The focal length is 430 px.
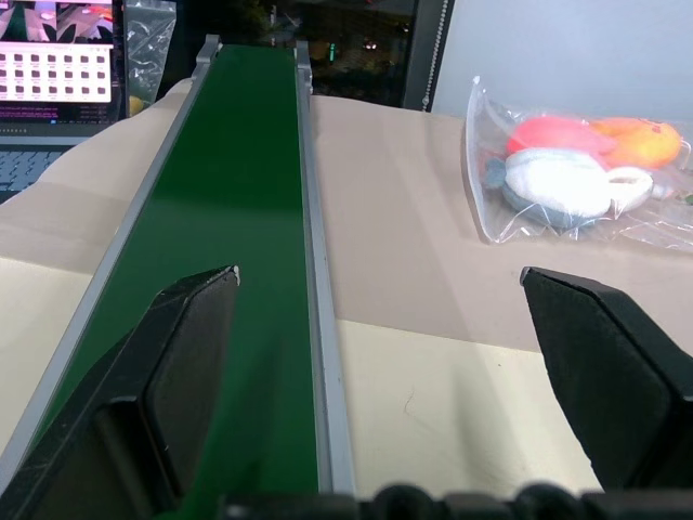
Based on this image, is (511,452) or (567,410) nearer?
(567,410)

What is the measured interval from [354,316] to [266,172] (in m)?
0.097

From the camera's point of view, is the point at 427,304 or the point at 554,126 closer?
the point at 427,304

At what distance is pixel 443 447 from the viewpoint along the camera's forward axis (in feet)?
0.630

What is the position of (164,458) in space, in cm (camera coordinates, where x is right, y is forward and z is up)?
(-2.7, 6.4, -3.0)

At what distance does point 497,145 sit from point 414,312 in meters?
0.247

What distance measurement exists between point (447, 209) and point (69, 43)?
0.580 metres

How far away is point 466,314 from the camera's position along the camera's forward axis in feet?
0.867

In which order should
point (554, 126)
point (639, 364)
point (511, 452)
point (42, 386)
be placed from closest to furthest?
1. point (639, 364)
2. point (42, 386)
3. point (511, 452)
4. point (554, 126)

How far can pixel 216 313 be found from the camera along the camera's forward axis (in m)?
0.088

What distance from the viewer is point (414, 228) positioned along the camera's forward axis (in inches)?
13.22

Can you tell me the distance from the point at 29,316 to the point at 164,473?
214 mm

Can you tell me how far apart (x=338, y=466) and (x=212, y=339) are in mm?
57

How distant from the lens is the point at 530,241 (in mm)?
332

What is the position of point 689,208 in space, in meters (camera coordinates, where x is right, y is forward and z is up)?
(0.303, 0.372, 0.047)

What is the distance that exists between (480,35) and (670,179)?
1.312 feet

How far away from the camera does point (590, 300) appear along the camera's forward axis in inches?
3.08

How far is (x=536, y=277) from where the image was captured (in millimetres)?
99

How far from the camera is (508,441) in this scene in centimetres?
19.8

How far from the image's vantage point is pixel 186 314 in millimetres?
74

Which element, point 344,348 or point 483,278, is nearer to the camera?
point 344,348

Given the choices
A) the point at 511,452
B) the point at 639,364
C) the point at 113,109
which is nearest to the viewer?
the point at 639,364

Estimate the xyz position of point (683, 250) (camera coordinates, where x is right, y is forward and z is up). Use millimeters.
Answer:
(266, 332, 9)
